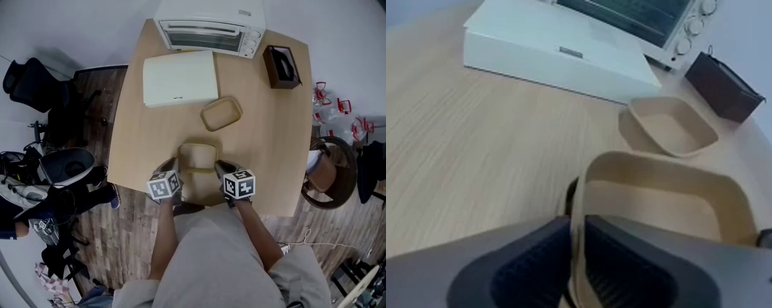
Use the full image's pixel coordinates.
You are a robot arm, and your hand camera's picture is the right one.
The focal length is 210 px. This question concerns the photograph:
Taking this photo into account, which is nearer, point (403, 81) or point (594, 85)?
point (403, 81)

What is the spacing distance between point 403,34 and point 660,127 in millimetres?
483

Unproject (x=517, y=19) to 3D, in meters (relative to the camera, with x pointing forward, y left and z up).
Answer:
(0.293, 0.101, 0.218)

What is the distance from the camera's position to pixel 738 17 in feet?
1.95

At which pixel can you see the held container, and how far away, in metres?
[663,199], 0.176 metres

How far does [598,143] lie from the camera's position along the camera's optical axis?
283mm

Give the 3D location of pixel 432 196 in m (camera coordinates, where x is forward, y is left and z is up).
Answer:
(0.164, 0.125, -0.042)

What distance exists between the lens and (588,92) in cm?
33.4

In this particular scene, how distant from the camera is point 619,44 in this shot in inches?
14.70

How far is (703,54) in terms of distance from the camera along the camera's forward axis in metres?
0.55

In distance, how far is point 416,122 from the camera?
0.20 metres

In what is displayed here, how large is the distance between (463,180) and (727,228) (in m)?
0.24

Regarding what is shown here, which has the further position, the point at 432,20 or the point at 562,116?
the point at 432,20

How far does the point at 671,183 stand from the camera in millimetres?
178

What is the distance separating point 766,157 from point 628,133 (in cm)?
47.3

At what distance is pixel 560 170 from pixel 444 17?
1.338ft

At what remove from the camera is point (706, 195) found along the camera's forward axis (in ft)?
0.61
